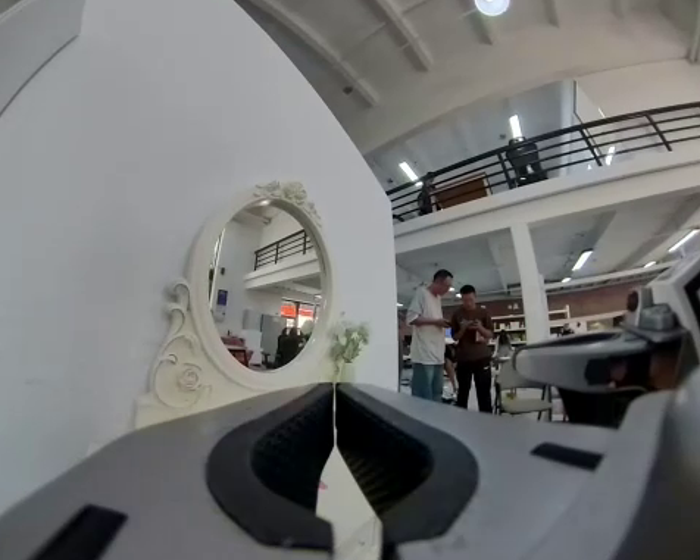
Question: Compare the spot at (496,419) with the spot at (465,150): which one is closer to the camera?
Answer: spot at (496,419)

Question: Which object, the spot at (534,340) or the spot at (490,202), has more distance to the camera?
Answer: spot at (490,202)

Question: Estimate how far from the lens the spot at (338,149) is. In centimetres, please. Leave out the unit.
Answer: 115.7

